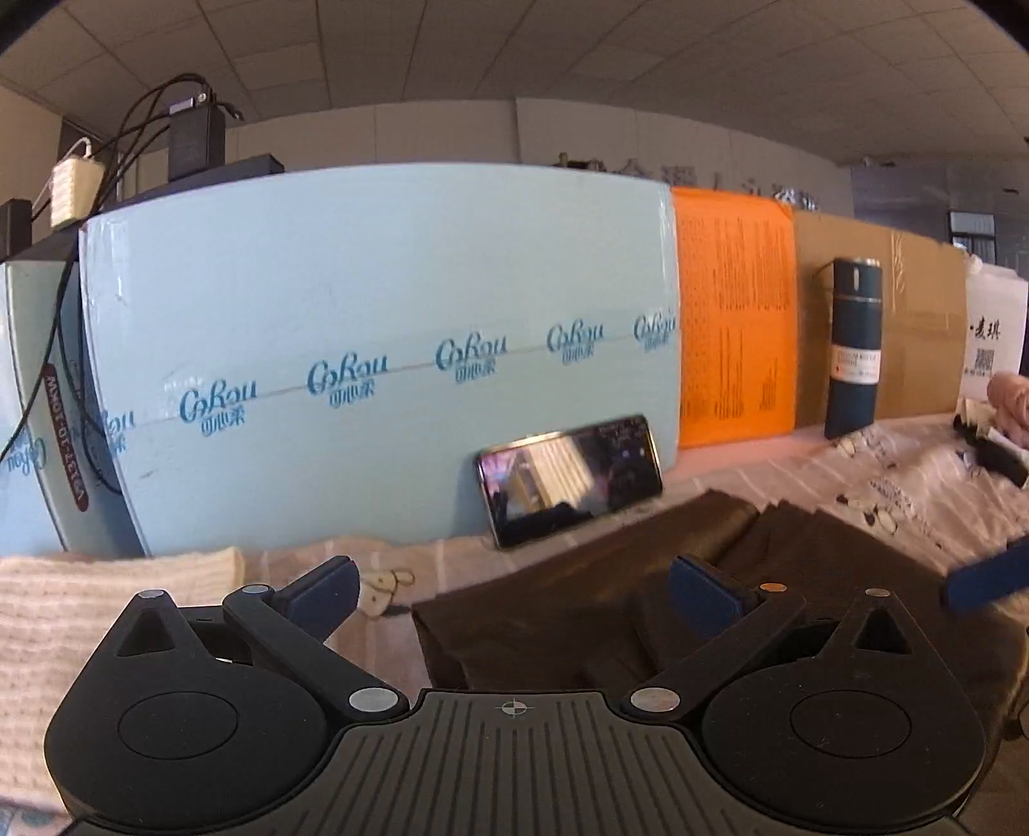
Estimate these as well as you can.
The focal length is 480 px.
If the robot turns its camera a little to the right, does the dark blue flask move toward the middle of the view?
yes
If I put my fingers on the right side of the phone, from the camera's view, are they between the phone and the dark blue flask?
yes
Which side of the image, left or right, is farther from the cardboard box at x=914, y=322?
left
